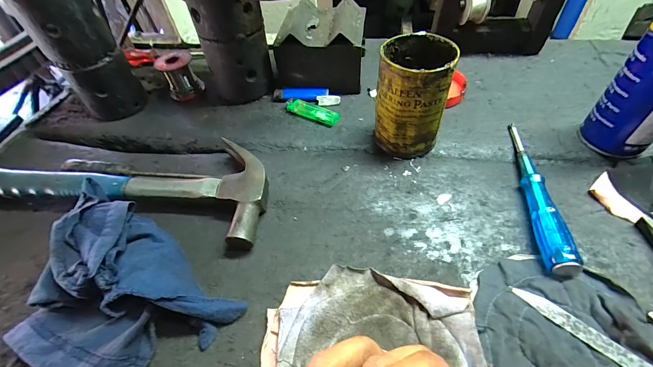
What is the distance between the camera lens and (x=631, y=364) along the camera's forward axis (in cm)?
21.5

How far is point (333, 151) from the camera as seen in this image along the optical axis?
0.391m

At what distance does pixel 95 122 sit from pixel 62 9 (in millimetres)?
175

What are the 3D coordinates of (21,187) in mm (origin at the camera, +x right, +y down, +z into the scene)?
(-346, 5, 353)

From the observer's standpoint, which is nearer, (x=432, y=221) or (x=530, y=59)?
(x=432, y=221)

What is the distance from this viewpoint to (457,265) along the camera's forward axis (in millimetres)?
286

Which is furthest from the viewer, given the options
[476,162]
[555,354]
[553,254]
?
[476,162]

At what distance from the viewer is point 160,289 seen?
24.9 cm

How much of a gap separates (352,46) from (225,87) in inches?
7.48

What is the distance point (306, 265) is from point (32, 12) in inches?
15.84

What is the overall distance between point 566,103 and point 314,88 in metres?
0.342

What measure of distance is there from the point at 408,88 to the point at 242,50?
0.236 meters

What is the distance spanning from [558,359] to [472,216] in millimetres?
134

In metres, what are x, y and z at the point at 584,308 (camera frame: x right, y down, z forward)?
(0.201, 0.098, 0.244)

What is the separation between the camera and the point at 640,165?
327mm

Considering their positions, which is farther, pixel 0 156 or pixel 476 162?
pixel 0 156

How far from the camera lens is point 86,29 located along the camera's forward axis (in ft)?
1.217

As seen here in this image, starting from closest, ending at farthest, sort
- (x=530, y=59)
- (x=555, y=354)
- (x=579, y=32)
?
(x=555, y=354), (x=530, y=59), (x=579, y=32)

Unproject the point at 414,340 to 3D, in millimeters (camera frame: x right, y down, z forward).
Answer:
(68, 121, 240)

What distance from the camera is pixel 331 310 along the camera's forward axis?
0.258m

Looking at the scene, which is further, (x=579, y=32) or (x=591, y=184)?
(x=579, y=32)

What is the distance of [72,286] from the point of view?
0.243 metres

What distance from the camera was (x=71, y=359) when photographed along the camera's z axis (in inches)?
9.13
